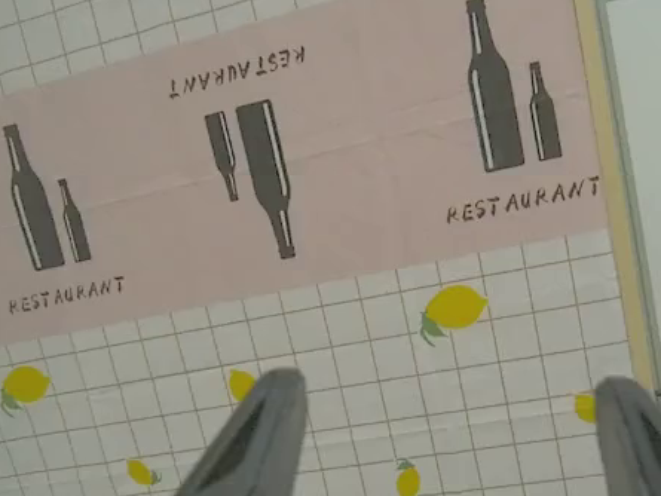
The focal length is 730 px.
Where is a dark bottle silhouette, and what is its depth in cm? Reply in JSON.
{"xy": [492, 94], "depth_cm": 80.8}
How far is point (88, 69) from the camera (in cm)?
89.4
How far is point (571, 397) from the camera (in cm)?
84.4
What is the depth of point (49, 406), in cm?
99.2
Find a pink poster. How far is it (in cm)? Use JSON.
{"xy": [340, 141], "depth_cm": 85.0}
